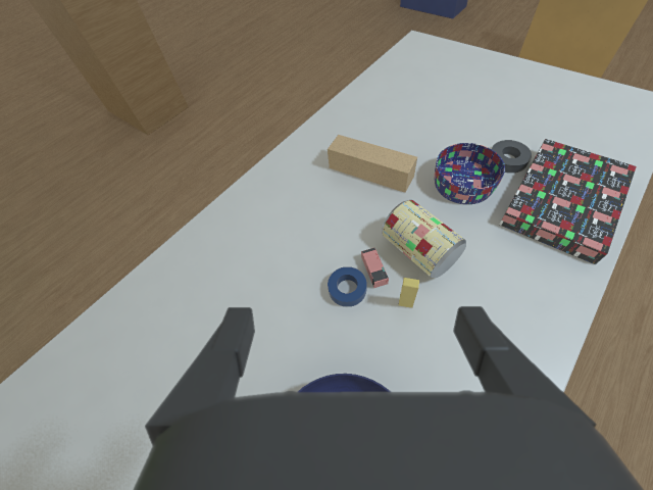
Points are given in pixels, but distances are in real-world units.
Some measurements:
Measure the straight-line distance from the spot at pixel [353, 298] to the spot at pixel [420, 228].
143 millimeters

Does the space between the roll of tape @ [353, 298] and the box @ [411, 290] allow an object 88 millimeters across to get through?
no

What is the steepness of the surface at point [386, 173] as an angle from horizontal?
89°

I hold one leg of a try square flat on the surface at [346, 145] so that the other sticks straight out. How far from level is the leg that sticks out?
90°

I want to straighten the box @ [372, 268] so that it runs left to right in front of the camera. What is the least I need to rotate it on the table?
74°

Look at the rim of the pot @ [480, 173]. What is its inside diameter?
111 millimeters

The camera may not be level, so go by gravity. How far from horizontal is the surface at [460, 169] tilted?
0°

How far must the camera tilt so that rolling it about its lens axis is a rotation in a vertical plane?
56°

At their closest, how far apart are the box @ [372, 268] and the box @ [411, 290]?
28 millimeters

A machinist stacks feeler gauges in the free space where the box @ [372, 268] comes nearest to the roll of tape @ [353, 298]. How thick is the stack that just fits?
10 millimeters

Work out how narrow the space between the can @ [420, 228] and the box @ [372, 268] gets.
23 millimeters

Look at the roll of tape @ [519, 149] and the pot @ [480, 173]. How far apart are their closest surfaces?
17 millimeters

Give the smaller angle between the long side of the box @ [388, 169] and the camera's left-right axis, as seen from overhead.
29°

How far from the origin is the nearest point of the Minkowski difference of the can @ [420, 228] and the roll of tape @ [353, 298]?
69 millimeters

